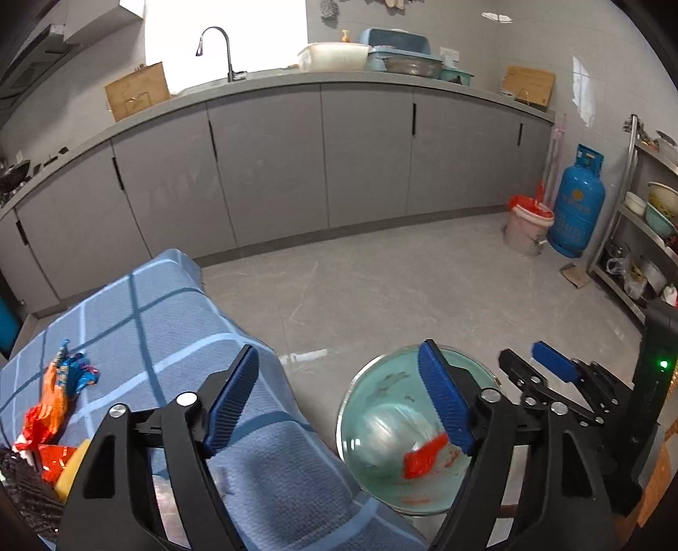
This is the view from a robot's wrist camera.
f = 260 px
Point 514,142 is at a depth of 114.6 centimetres.
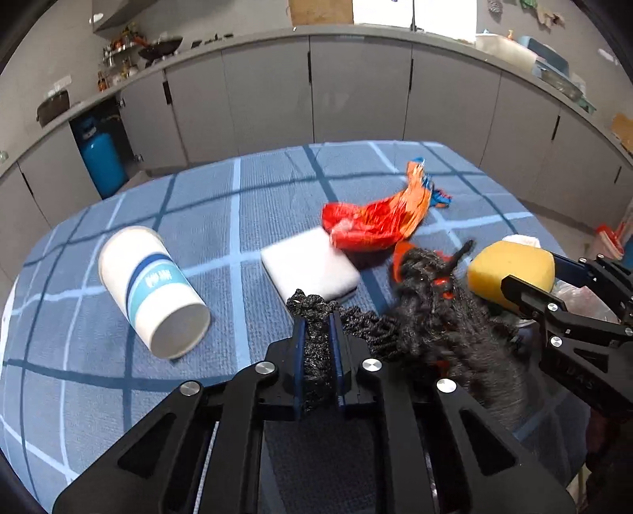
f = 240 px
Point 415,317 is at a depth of 9.8 centimetres.
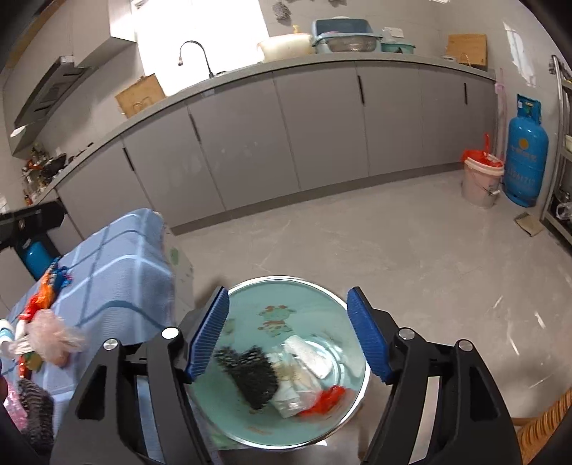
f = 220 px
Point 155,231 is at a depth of 46.6 centimetres.
